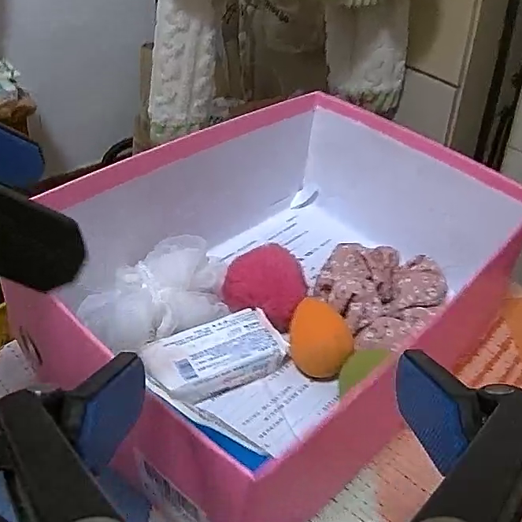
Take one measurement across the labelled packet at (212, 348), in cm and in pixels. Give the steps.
Real size ≈ 4.3 cm
Endpoints: (204, 324), (228, 390)
Apparent size = √((228 − 204)² + (390 − 324)²) = 70 px
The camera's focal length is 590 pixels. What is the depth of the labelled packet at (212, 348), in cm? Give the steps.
Distance = focal length × real size ÷ apparent size = 590 × 4.3 ÷ 70 = 36.2 cm
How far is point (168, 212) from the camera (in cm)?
40.0
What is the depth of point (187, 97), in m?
1.020
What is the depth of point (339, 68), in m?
1.250
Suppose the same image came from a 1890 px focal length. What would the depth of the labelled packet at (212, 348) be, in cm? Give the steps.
Distance = focal length × real size ÷ apparent size = 1890 × 4.3 ÷ 70 = 116.1 cm
